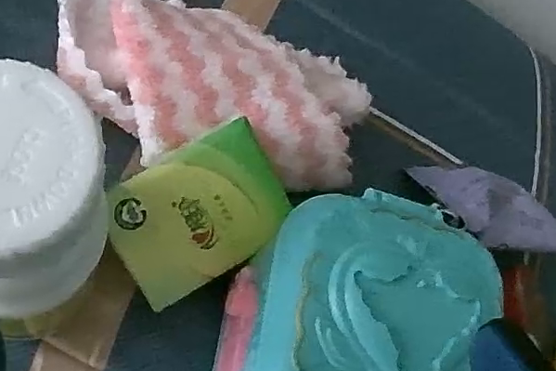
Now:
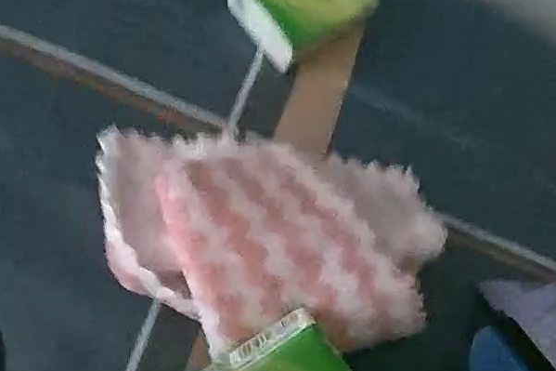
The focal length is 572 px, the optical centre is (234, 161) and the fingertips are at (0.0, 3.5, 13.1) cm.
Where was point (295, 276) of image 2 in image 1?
[229, 91]
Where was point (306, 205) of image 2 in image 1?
[244, 43]
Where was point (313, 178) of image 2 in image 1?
[250, 31]
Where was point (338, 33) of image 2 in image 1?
out of view
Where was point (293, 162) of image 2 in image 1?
[234, 20]
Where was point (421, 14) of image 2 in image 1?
out of view
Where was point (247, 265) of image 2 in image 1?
[185, 73]
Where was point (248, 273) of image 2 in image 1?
[185, 80]
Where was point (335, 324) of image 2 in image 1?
[265, 141]
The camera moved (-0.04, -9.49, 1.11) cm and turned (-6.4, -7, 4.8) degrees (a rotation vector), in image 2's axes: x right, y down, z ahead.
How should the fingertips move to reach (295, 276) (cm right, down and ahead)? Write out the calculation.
Same point in image 1: (229, 91)
Lens distortion: small
Corrected for the turn = (229, 91) rotated by (6.4, 7, -4.8) degrees = (291, 22)
Shift in y = 22 - 276 = -254 px
Pixels from centre = 22 - 161 = -139 px
Depth = (focal length · move down - pixels from centre · move ahead) / shift = (572 · (-9.49) - (-139) · 1.11) / (-254) = (-5428.28 - (-154.29)) / (-254) = -5273.99 / (-254) = 20.8 cm
Right of the camera = (x - centre x) · depth / focal length = (295 - 234) · 20.8 / 572 = 2.2 cm
Down from the camera = (y - centre y) · depth / focal length = (276 - 161) · 20.8 / 572 = 4.2 cm
Offset = (right, down, depth) - fingertips = (2.2, 4.2, 20.8) - (0.0, 3.5, 13.1) = (2.2, 0.7, 7.7) cm
Between the fingers? no
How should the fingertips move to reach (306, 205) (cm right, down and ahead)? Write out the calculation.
Same point in image 1: (244, 43)
Lens distortion: small
Corrected for the turn = (244, 43) rotated by (6.4, 7, -4.8) degrees = (303, -30)
Shift in y = -30 - 205 = -235 px
Pixels from centre = -30 - 161 = -191 px
Depth = (focal length · move down - pixels from centre · move ahead) / shift = (572 · (-9.49) - (-191) · 1.11) / (-235) = (-5428.28 - (-212.01)) / (-235) = -5216.27 / (-235) = 22.2 cm
Right of the camera = (x - centre x) · depth / focal length = (306 - 234) · 22.2 / 572 = 2.8 cm
Down from the camera = (y - centre y) · depth / focal length = (205 - 161) · 22.2 / 572 = 1.7 cm
Offset = (right, down, depth) - fingertips = (2.8, 1.7, 22.2) - (0.0, 3.5, 13.1) = (2.8, -1.8, 9.1) cm
Between the fingers? no
